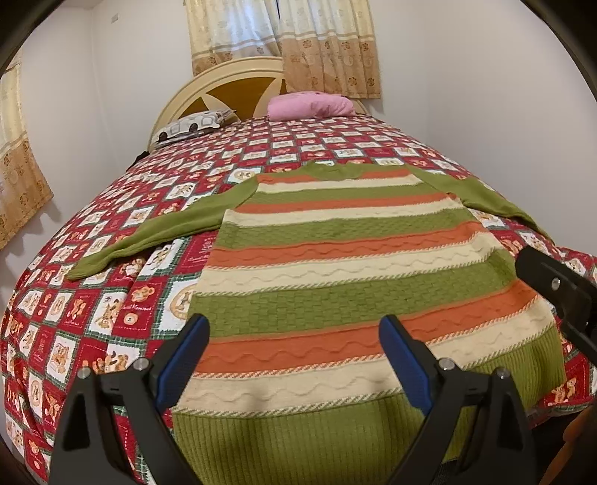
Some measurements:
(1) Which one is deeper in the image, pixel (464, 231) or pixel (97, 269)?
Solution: Pixel (97, 269).
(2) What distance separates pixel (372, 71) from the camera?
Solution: 130.2cm.
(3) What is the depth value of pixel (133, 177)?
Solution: 82.6cm.
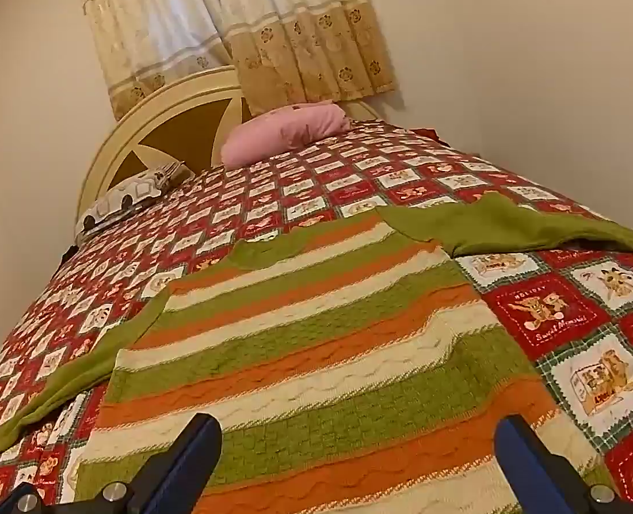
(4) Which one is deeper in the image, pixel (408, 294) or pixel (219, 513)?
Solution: Pixel (408, 294).
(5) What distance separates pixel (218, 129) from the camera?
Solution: 175.2cm.
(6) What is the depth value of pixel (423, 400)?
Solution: 21.6cm.
